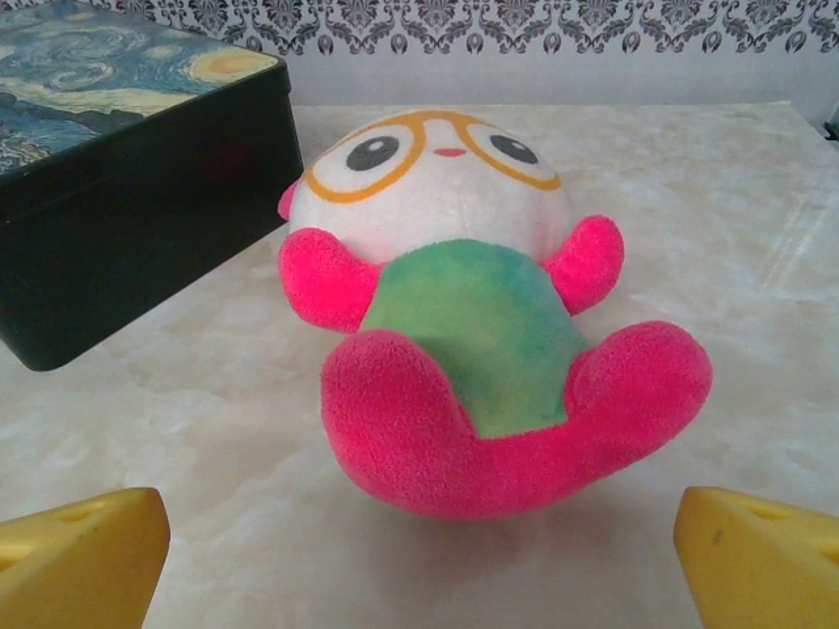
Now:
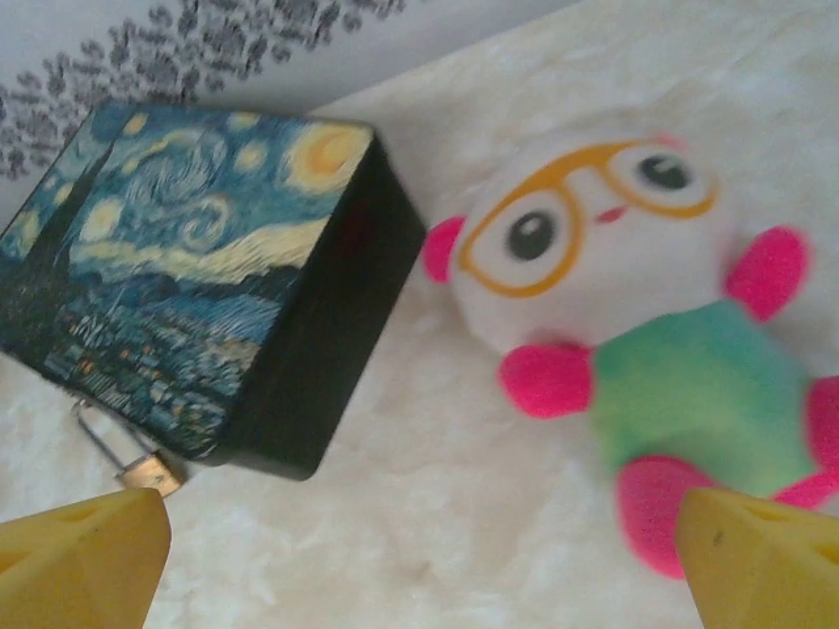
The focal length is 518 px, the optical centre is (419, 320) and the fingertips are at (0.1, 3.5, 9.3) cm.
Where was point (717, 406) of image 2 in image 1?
[485, 326]
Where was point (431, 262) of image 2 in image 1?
[287, 198]
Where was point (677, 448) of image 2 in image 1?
[428, 351]
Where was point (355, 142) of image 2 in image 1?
[261, 63]
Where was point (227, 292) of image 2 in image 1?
[57, 116]
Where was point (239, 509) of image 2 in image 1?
out of view
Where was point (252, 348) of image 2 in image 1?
[40, 154]
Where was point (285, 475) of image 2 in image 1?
[20, 350]
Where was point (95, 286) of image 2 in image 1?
out of view
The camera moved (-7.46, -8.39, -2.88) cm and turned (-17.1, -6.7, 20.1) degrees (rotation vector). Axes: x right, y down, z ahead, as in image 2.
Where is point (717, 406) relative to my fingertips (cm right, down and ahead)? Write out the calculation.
Match in image 1: (485, 326)
Lens distortion: small
Corrected for the turn = (485, 326) rotated by (17.1, 6.7, -20.1) degrees = (521, 132)
Disparity in y = 132 - 406 = -274 px
Pixels from centre = 132 - 320 = -188 px
Depth = (focal length * move down - pixels from centre * move ahead) / disparity = (518 * (-8.39) - (-188) * (-2.88)) / (-274) = (-4346.02 - 541.44) / (-274) = -4887.46 / (-274) = 17.8 cm
Right of the camera: about 10.4 cm
Down from the camera: about 3.0 cm
Offset = (right, down, depth) - fingertips = (10.4, 3.0, 17.8) - (0.1, 3.5, 9.3) = (10.3, -0.5, 8.5) cm
Would closing now pinch that exact spot? no
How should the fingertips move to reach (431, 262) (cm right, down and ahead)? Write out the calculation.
Match in image 1: (287, 198)
Lens distortion: small
Corrected for the turn = (287, 198) rotated by (17.1, 6.7, -20.1) degrees = (274, 76)
Disparity in y = 76 - 262 = -186 px
Pixels from centre = 76 - 320 = -244 px
Depth = (focal length * move down - pixels from centre * move ahead) / disparity = (518 * (-8.39) - (-244) * (-2.88)) / (-186) = (-4346.02 - 702.72) / (-186) = -5048.74 / (-186) = 27.1 cm
Right of the camera = (x - centre x) * depth / focal length = (431 - 419) * 27.1 / 518 = 0.6 cm
Down from the camera = (y - centre y) * depth / focal length = (262 - 320) * 27.1 / 518 = -3.0 cm
Offset = (right, down, depth) - fingertips = (0.6, -3.0, 27.1) - (0.1, 3.5, 9.3) = (0.5, -6.5, 17.8) cm
Would closing now pinch that exact spot? no
